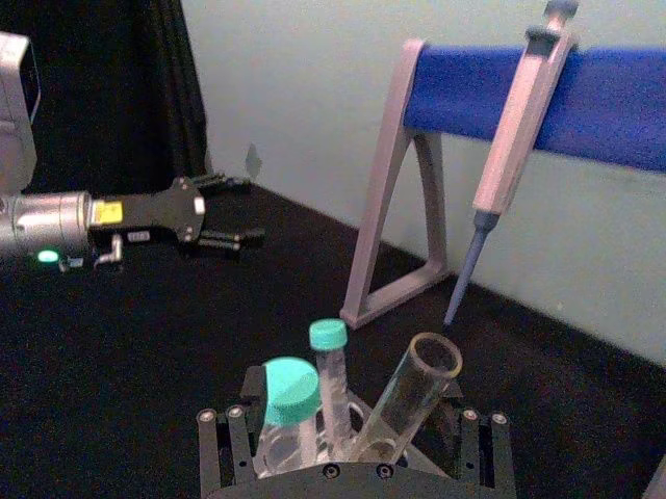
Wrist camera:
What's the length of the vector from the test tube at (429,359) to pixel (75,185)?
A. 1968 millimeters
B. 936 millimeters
B
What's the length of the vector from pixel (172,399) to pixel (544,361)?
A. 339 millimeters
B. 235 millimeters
A
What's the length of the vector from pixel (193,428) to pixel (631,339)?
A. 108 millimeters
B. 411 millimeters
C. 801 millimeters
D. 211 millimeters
B
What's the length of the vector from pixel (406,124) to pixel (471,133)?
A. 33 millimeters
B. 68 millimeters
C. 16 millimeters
B
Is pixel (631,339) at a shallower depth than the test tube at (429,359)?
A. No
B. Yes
A
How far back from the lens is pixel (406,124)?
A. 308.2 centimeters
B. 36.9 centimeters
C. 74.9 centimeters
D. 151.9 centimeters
B
